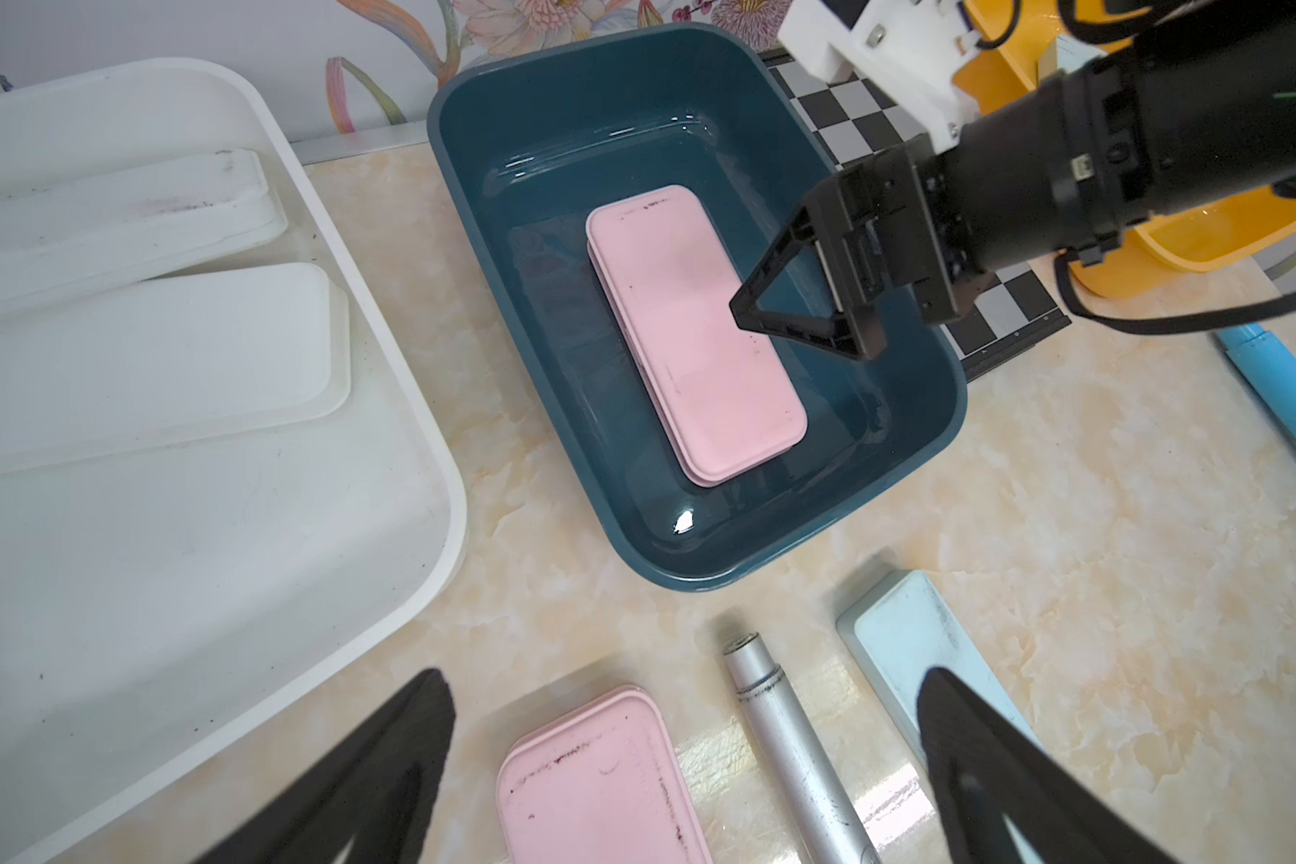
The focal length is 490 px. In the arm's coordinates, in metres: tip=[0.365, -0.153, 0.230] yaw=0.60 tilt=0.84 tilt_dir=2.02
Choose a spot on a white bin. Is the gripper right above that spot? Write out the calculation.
White bin: pixel (225, 564)
Going straight down, the gripper lands at: (629, 644)
Error right in the image: about -0.227 m
Error up in the image: about 0.042 m
Image right, in the arm's axes = (cos(yaw), sin(yaw)) = (cos(0.60), sin(0.60)) = (0.825, 0.565)
Image up, in the arm's axes = (-sin(yaw), cos(yaw)) = (-0.565, 0.825)
Move = error right * image right + error up * image up = -0.227 * (0.825, 0.565) + 0.042 * (-0.565, 0.825) = (-0.211, -0.094) m
Target = tip + move = (0.365, -0.153) + (-0.211, -0.094) = (0.154, -0.247) m
Distance to move = sqrt((-0.211)^2 + (-0.094)^2) = 0.231 m
Lined up (within 0.02 m)? 0.231 >= 0.02, so no
